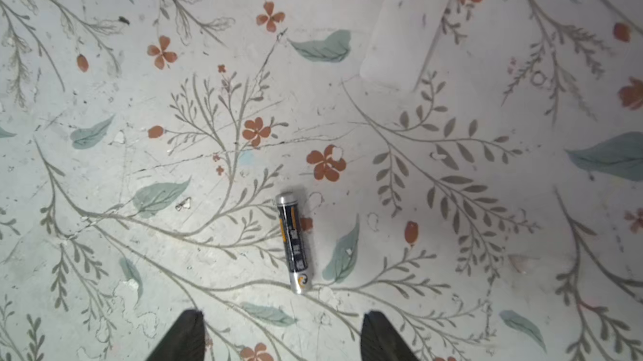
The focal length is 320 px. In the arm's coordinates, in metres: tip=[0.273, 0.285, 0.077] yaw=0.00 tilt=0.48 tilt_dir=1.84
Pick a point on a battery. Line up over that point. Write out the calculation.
Battery: at (287, 203)
Spot straight below the gripper: (295, 262)
Error right in the image ≈ -0.003 m
Error up in the image ≈ 0.026 m
Image right, in the arm's axes = (cos(yaw), sin(yaw)) = (cos(0.00), sin(0.00)) = (1.000, 0.000)
Image up, in the arm's axes = (-sin(yaw), cos(yaw)) = (0.000, 1.000)
Move = error right × image right + error up × image up = -0.003 × (1.000, 0.000) + 0.026 × (0.000, 1.000) = (-0.003, 0.026) m
New position = tip + move = (0.273, 0.285) + (-0.003, 0.026) = (0.270, 0.311) m
Length of the move = √((-0.003)² + 0.026²) = 0.026 m
Already lined up (within 0.02 m)? 0.026 ≥ 0.02, so no
